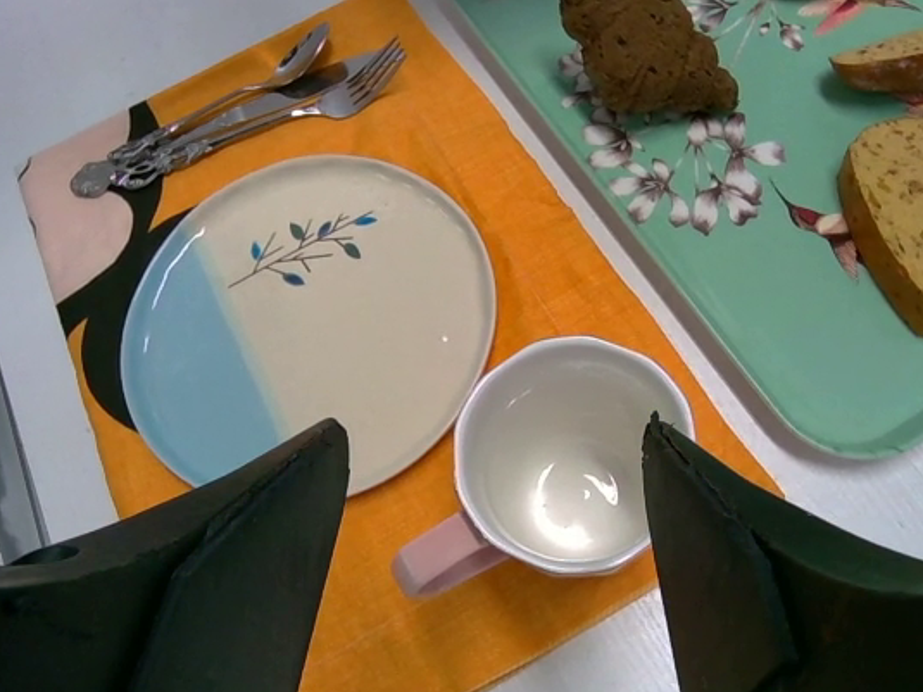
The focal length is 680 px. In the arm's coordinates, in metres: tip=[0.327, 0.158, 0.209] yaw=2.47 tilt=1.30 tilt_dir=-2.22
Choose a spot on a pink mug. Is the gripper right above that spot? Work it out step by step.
Pink mug: at (566, 456)
Going straight down, the gripper lands at: (536, 547)
Offset right in the picture: about 0.015 m
Offset up in the picture: about 0.042 m
Picture right, in the arm's axes = (cos(yaw), sin(yaw)) = (cos(2.47), sin(2.47)) = (-0.783, 0.622)
Picture up, in the arm's axes = (-sin(yaw), cos(yaw)) = (-0.622, -0.783)
Move = offset right * picture right + offset up * picture up = 0.015 * (-0.783, 0.622) + 0.042 * (-0.622, -0.783) = (-0.038, -0.024) m
New position = tip + move = (0.327, 0.158) + (-0.038, -0.024) = (0.289, 0.134) m
Distance to move = sqrt((-0.038)^2 + (-0.024)^2) = 0.045 m
Lined up (within 0.02 m)? 0.045 >= 0.02, so no
